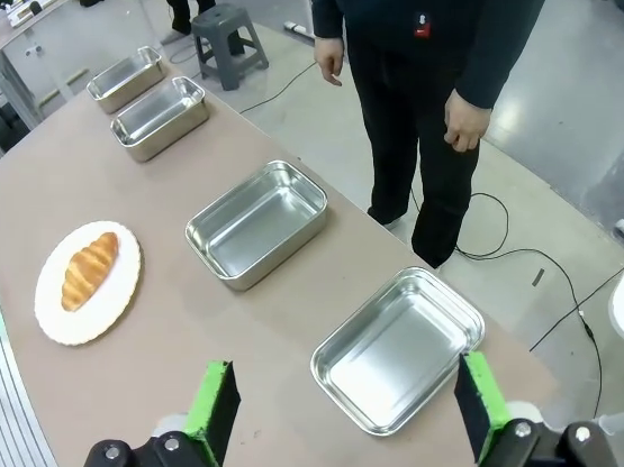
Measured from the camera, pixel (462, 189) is 106.7 cm away.
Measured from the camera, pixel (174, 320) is 54.5 cm away.
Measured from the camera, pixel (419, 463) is 40.2 cm away.
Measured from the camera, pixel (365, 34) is 75.3 cm away.
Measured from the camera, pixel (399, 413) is 43.1 cm away.
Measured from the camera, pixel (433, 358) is 46.7 cm away.
